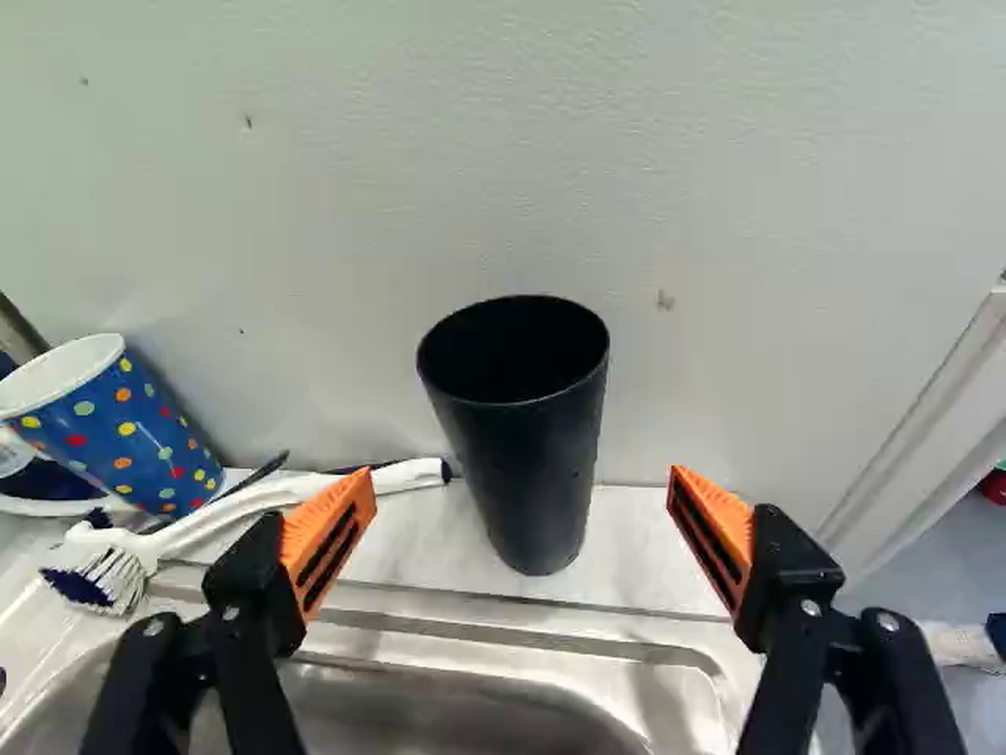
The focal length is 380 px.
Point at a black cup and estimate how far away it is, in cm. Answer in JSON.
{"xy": [524, 449], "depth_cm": 15.9}
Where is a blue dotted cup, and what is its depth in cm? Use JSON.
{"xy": [140, 438], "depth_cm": 27.1}
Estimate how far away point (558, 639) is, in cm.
22.8
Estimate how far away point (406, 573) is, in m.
0.267
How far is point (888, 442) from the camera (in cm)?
24.3
